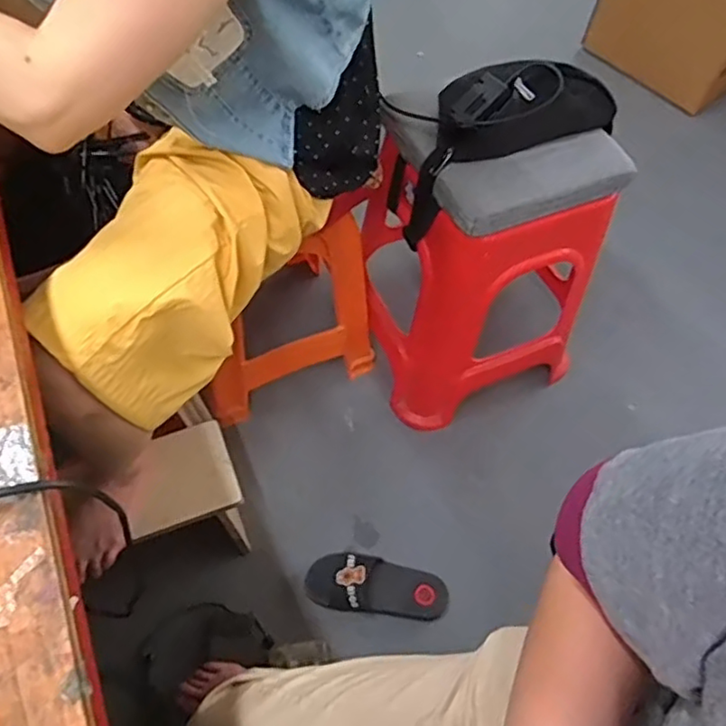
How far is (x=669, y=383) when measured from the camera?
1.364 meters

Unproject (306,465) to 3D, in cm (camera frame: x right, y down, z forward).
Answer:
(-10.2, 18.5, 113.1)

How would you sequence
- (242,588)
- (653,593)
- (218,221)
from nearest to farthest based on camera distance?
(653,593) → (218,221) → (242,588)

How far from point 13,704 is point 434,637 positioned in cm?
78.2

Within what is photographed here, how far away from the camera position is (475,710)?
0.451 m

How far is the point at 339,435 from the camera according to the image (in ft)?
3.887

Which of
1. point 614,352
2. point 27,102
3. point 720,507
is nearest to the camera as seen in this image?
point 720,507

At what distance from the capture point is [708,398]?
54.24 inches

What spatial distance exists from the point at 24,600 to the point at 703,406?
1.368m

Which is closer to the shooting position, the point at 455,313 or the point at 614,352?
the point at 455,313

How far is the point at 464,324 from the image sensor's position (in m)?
1.055

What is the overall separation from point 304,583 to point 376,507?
0.609 ft

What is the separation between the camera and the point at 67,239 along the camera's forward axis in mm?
784

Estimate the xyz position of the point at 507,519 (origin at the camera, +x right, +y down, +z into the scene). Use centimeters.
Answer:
(26.5, 28.7, 114.4)

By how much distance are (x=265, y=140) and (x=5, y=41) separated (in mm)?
278

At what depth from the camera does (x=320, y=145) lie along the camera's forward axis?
71.9 centimetres

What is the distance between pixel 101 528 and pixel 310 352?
46.8 centimetres

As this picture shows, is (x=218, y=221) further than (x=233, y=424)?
No

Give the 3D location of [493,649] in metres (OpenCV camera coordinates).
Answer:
(0.102, 0.223, 0.487)

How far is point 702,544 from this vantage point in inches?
9.54

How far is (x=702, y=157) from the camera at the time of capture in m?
1.748

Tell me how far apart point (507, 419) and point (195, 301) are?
797 millimetres

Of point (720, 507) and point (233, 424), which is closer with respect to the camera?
point (720, 507)
